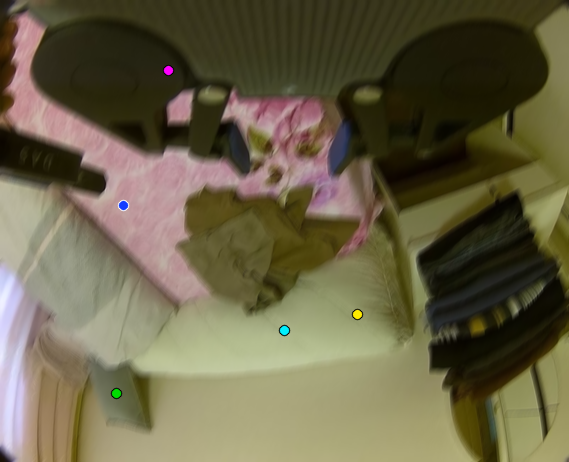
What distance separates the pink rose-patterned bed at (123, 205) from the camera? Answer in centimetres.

Approx. 66 cm.

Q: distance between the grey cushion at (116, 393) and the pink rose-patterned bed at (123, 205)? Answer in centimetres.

Approx. 103 cm.

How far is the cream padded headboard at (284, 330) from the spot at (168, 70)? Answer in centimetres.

Approx. 81 cm.

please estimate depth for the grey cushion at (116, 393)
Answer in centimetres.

Approx. 96 cm.

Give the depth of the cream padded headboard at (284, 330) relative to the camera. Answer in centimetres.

Approx. 79 cm.

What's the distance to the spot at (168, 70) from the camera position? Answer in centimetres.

Approx. 5 cm.

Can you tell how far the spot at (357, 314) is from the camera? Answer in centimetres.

Approx. 73 cm.

